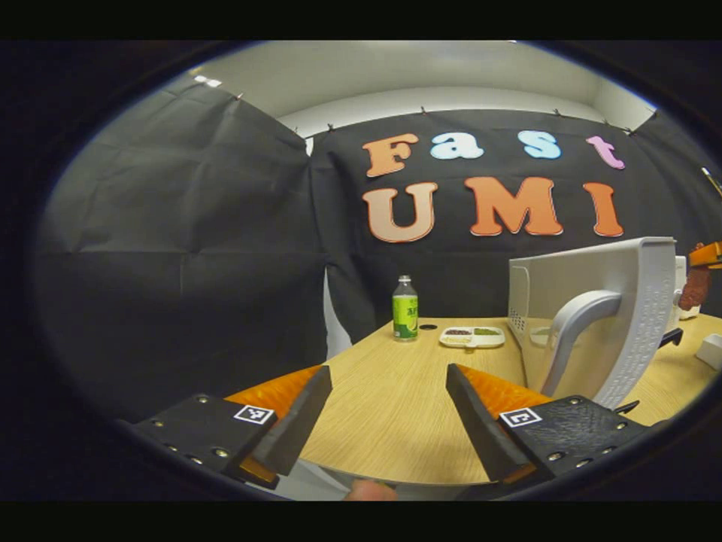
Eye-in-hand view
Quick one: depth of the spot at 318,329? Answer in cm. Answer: 120.5cm
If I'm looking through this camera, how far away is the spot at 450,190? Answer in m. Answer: 0.907m
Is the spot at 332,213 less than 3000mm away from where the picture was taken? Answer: yes
